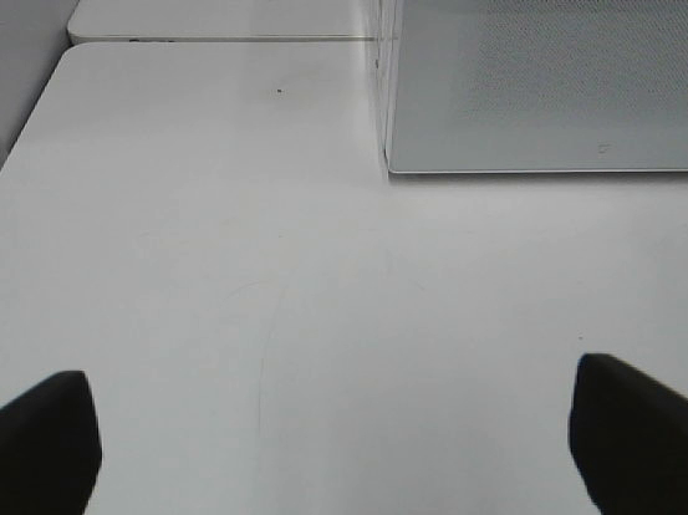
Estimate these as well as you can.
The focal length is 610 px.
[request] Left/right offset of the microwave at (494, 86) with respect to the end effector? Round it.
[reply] right by 12 cm
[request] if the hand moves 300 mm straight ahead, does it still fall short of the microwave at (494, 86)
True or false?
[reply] true
